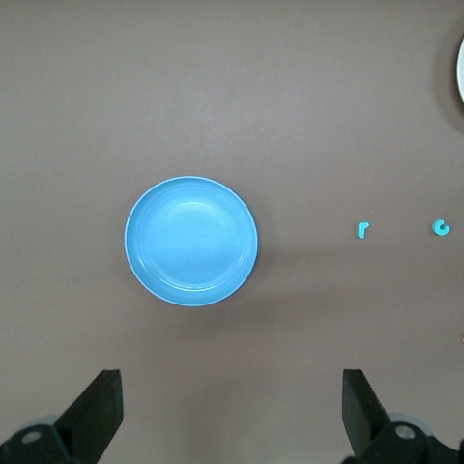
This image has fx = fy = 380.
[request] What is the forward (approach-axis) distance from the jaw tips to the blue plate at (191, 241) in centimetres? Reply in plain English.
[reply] Looks like 41.4 centimeters.
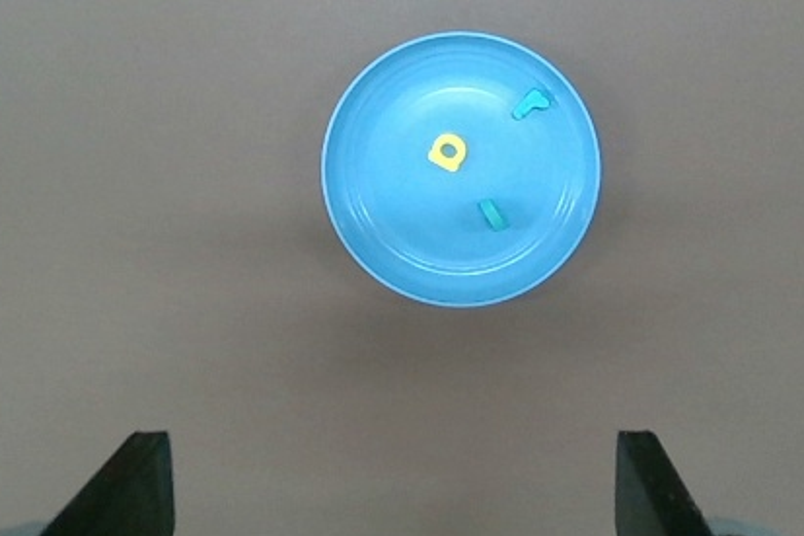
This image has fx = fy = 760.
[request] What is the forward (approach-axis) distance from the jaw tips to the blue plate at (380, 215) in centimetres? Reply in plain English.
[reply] Looks like 39.0 centimeters.
